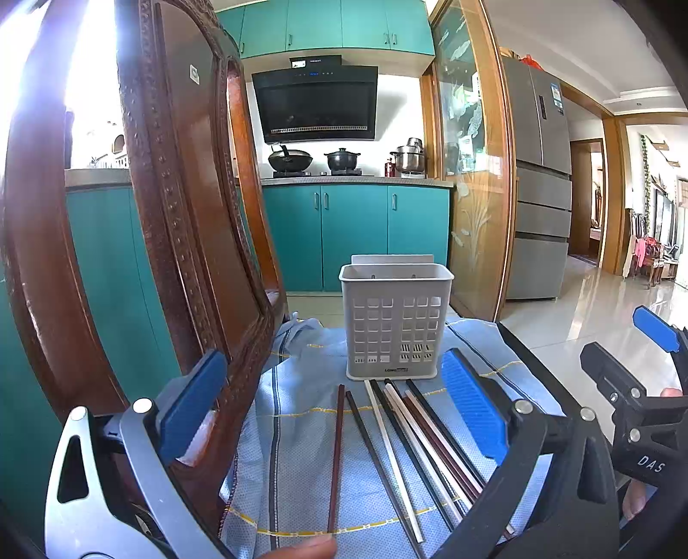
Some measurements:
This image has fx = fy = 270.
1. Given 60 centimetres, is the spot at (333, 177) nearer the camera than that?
Nope
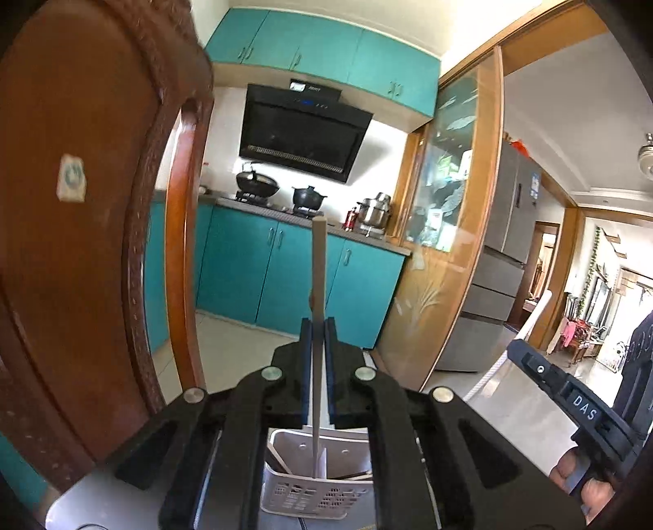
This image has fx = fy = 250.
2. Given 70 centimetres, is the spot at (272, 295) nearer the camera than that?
Nope
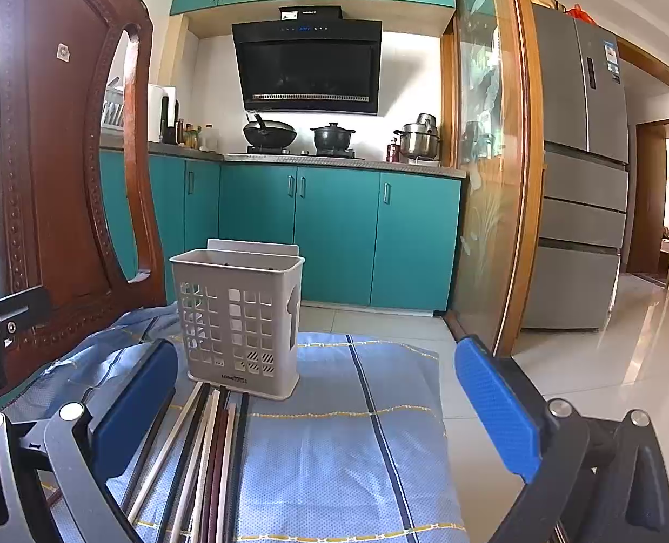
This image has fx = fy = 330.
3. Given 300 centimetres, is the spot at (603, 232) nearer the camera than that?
Yep
